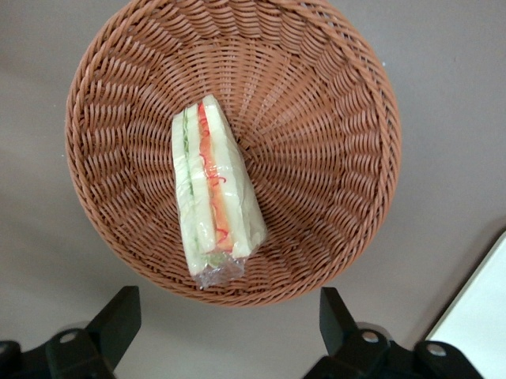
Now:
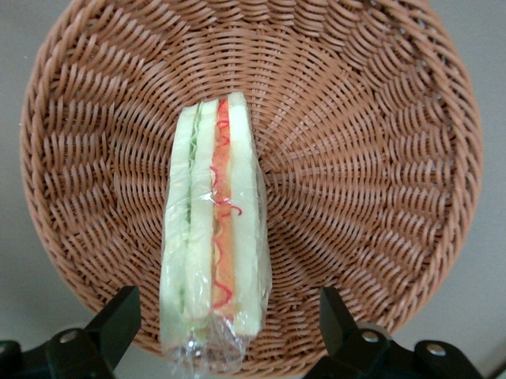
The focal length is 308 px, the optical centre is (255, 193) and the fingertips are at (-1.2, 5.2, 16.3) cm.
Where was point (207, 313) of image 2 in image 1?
[213, 247]
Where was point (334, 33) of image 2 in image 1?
[269, 33]
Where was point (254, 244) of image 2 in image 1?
[237, 198]
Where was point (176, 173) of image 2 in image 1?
[178, 163]
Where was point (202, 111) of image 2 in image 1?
[187, 115]
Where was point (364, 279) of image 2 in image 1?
[340, 213]
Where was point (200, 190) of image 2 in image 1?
[195, 171]
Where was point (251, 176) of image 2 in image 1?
[228, 154]
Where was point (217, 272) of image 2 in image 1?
[217, 222]
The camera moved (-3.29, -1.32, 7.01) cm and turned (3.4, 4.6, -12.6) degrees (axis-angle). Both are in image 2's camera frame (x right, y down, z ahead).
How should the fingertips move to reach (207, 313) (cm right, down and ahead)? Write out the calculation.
Same point in image 1: (213, 247)
Lens distortion: small
Without the rotation = (213, 247) rotated by (-3.4, -4.6, 12.6) degrees = (174, 253)
Parallax in y = 253 - 313 = -60 px
Pixels from centre = 253 - 193 = 60 px
Depth = (focal length * move down - pixels from centre * move ahead) / parallax = (308 * (-1.32) - 60 * 7.01) / (-60) = (-406.56 - 420.6) / (-60) = -827.16 / (-60) = 13.8 cm
Right of the camera = (x - centre x) * depth / focal length = (207 - 255) * 13.8 / 308 = -2.2 cm
Down from the camera = (y - centre y) * depth / focal length = (313 - 193) * 13.8 / 308 = 5.4 cm
Offset = (right, down, depth) - fingertips = (-2.2, 5.4, 13.8) - (-1.2, 5.2, 16.3) = (-1.0, 0.2, -2.5) cm
Between the fingers? maybe
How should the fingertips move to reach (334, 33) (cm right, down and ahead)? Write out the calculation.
Same point in image 1: (269, 33)
Lens distortion: small
Without the rotation = (269, 33) rotated by (-3.4, -4.6, 12.6) degrees = (276, 60)
Parallax in x = 276 - 334 = -58 px
Pixels from centre = 276 - 255 = 21 px
Depth = (focal length * move right - pixels from centre * move ahead) / parallax = (308 * (-3.29) - 21 * 7.01) / (-58) = (-1013.32 - 147.21) / (-58) = -1160.53 / (-58) = 20.0 cm
Right of the camera = (x - centre x) * depth / focal length = (334 - 255) * 20.0 / 308 = 5.1 cm
Down from the camera = (y - centre y) * depth / focal length = (33 - 193) * 20.0 / 308 = -10.4 cm
Offset = (right, down, depth) - fingertips = (5.1, -10.4, 20.0) - (-1.2, 5.2, 16.3) = (6.3, -15.6, 3.7) cm
Between the fingers? no
